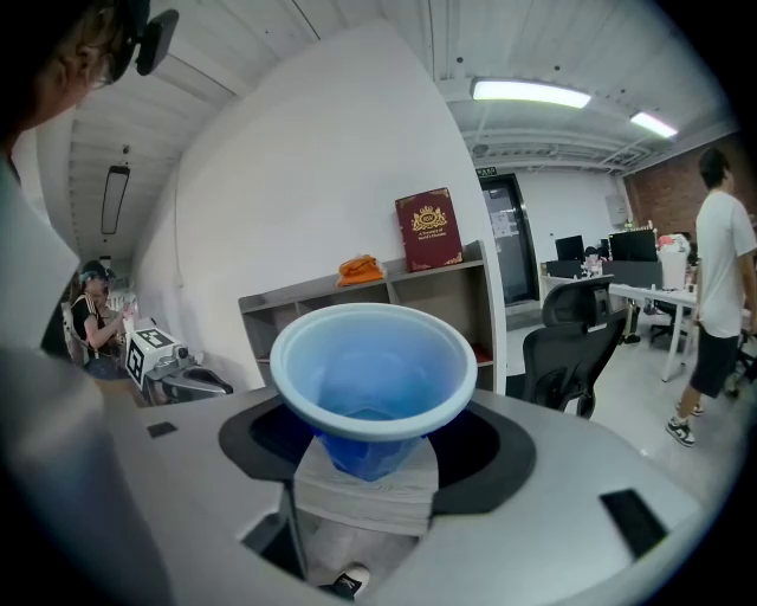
> I'm curious how wide the dark red book seen at (428, 231) is. Answer in cm. Leave out the unit.
15.8
> how far is it the cup seen at (371, 376) to the dark red book seen at (428, 231)
Answer in cm. Leave out the unit.
47.0
> Ranking the dark red book seen at (428, 231) and the cup seen at (371, 376) by distance from the camera, which comes out farther?
dark red book
